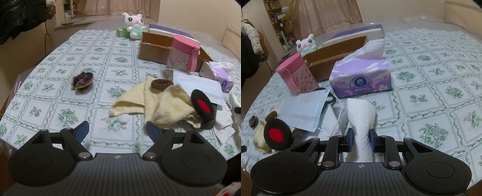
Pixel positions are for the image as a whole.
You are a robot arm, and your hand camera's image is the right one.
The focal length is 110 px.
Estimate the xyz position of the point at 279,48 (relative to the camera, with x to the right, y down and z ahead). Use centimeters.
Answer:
(-141.5, -96.5, 139.2)

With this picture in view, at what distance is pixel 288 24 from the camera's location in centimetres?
141.9

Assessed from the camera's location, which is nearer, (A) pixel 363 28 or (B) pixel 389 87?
(B) pixel 389 87

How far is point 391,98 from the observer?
0.759 feet

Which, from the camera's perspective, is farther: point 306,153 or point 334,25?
point 334,25

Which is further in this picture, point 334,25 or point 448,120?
point 334,25

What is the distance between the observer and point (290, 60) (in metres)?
0.244

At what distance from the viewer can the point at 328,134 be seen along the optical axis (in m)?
0.182

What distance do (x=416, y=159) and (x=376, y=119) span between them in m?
0.146

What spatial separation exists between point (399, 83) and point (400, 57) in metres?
0.147

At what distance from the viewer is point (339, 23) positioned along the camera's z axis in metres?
1.697

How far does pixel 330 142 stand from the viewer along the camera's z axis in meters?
0.090

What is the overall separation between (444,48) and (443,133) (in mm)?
399

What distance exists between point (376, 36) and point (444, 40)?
1.208 ft

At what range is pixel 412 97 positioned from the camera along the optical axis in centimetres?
22.0

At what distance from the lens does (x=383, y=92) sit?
25.0cm

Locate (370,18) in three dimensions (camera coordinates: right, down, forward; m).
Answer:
(0.107, -1.051, 1.082)

